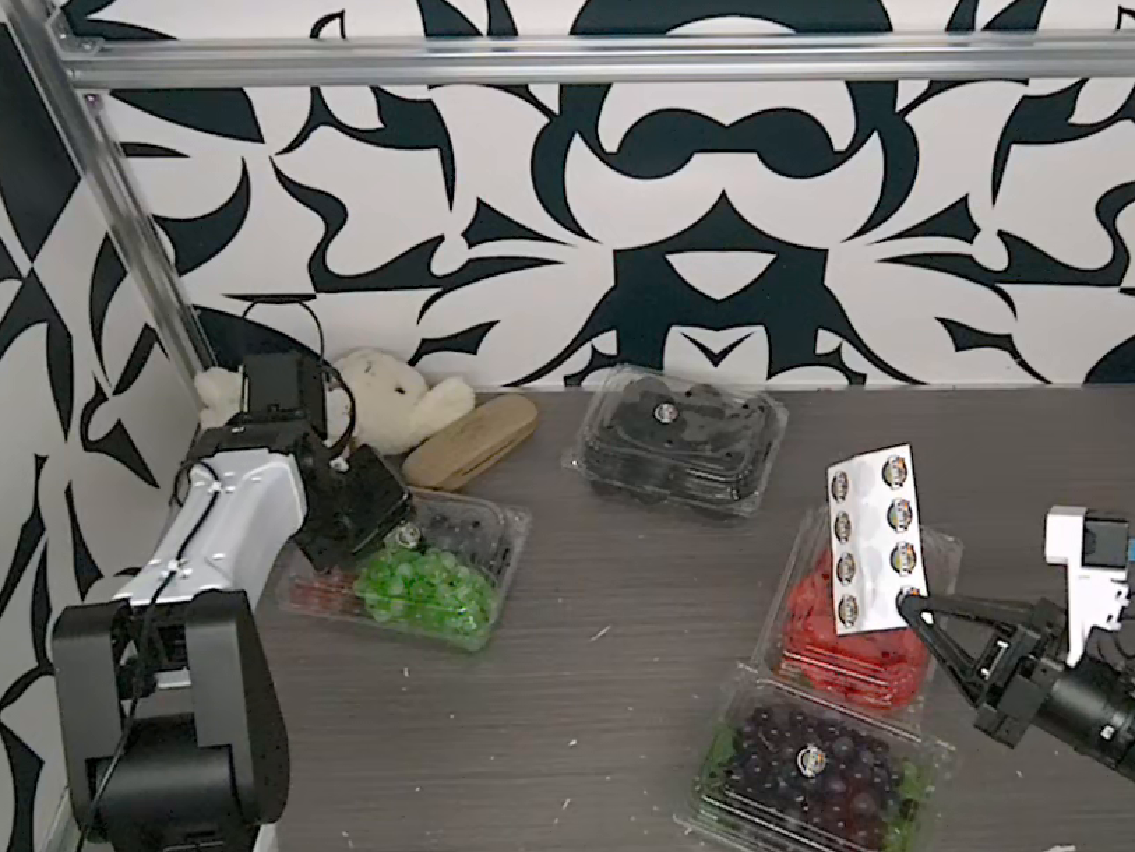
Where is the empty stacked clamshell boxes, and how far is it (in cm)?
(652, 428), 109.0 cm
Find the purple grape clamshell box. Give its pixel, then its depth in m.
(842, 801), 0.842 m
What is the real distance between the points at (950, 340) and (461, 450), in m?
0.572
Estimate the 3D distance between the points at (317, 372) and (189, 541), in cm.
26.7
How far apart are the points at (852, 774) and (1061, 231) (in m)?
0.629
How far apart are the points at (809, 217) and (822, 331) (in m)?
0.156
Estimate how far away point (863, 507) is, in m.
0.720
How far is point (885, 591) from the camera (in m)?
0.699
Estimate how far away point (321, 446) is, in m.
0.765
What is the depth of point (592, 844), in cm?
89.9
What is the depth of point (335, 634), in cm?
101.0
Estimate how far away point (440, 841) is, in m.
0.896
